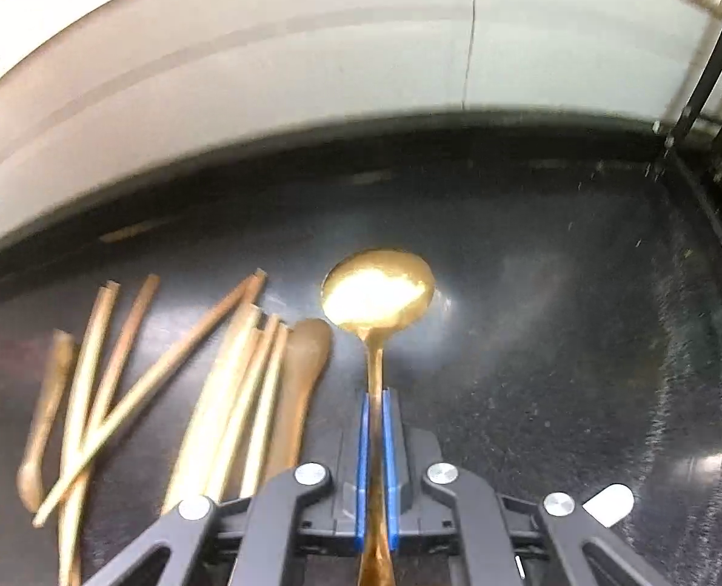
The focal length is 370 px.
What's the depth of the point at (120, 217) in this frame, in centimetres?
Depth: 24.5 cm.

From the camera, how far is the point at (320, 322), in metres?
I'd estimate 0.203 m.

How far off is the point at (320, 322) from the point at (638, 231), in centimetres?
Looks like 23.8 cm.

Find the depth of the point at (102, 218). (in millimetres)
Approximately 241 mm.

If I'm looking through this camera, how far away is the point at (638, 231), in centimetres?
Its depth is about 21.9 cm.

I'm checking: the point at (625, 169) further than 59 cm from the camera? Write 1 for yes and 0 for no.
0

